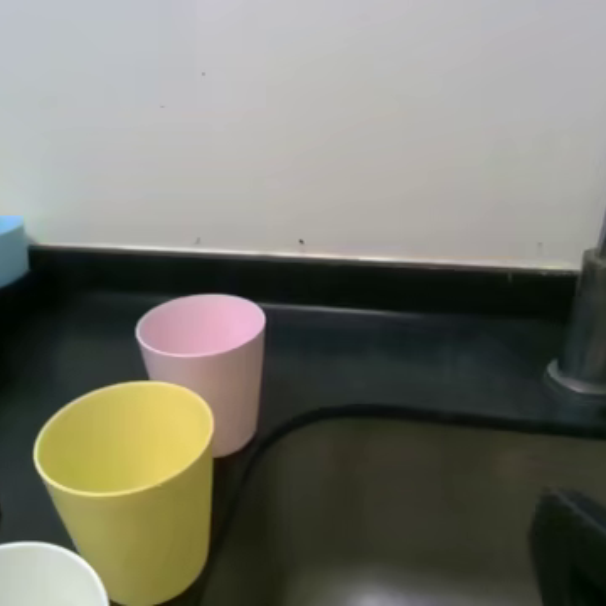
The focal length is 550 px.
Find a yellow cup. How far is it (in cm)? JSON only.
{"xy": [122, 446], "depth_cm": 27.7}
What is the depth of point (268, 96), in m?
0.457
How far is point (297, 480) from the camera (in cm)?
32.2
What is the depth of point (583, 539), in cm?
8.3
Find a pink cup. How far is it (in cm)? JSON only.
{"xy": [201, 334], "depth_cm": 35.7}
